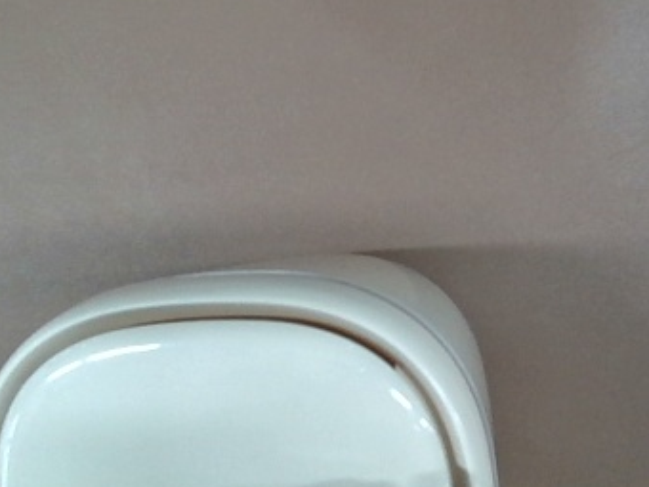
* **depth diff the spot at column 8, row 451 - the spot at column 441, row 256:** -11 cm
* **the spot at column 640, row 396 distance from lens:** 28 cm
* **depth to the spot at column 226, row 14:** 31 cm
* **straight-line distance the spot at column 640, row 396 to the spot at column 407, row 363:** 16 cm
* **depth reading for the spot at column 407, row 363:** 17 cm
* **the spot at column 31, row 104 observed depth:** 34 cm
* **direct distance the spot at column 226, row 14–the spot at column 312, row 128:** 6 cm
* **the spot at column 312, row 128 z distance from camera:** 31 cm
